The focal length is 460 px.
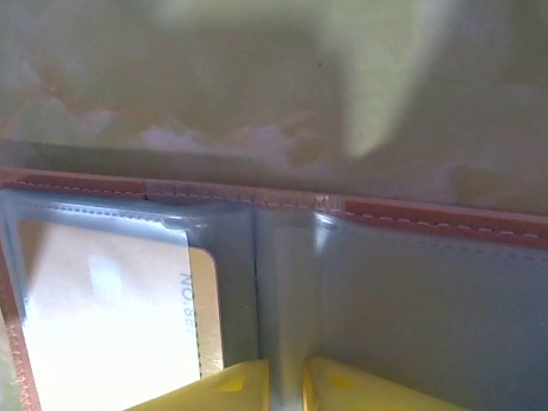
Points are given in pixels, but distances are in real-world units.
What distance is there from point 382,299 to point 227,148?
0.132ft

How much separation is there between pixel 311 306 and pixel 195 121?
0.140 feet

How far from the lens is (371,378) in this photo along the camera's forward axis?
7.9 cm

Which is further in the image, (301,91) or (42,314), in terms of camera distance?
(42,314)

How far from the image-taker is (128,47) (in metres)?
0.10

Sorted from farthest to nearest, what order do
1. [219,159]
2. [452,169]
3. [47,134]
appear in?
[47,134]
[219,159]
[452,169]

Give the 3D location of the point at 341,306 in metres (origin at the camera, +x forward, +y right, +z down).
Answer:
(0.085, 0.012, 0.018)

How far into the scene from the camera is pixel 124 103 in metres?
0.10

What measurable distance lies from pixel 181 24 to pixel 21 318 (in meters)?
0.08

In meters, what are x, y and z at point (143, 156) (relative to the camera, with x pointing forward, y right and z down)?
(0.101, -0.029, -0.011)

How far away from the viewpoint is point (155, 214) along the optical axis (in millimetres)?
86

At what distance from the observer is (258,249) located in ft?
0.29

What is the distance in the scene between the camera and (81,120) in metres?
0.11

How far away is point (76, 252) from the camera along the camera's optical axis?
0.10 m

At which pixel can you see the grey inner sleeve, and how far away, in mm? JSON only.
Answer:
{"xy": [465, 308], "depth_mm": 74}

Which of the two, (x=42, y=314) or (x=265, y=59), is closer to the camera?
(x=265, y=59)

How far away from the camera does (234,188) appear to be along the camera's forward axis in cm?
9.1
